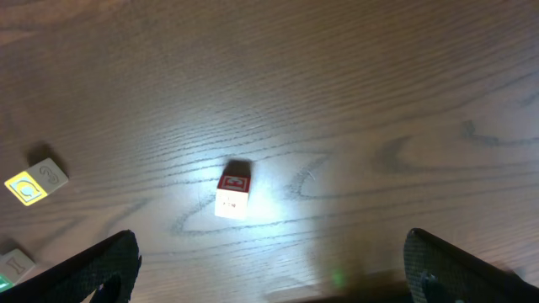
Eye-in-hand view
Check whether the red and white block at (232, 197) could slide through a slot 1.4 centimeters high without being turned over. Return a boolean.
False

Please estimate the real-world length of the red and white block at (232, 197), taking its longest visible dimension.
Roughly 4.0 centimeters at its longest.

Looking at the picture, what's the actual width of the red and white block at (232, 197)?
I'd say 2.8 centimeters.

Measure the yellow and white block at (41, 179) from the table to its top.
I'd say 3.1 centimeters.

